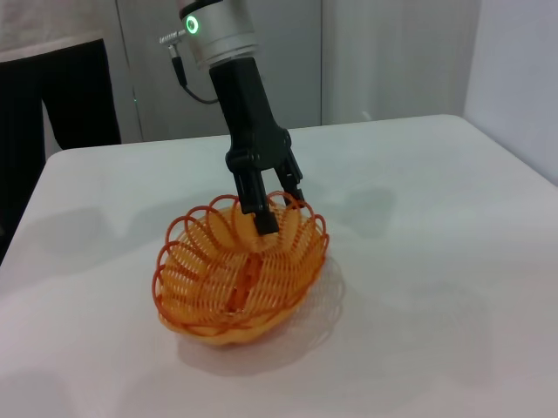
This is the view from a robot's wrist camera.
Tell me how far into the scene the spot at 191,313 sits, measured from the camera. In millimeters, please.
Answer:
410 mm.
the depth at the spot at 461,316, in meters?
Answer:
0.452 m.
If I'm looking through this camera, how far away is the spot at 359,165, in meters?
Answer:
0.696 m.
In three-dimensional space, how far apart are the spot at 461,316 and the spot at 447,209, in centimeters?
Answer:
18.0 cm.
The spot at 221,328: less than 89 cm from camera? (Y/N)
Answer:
Y.
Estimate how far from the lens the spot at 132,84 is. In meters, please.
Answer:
1.606 m.
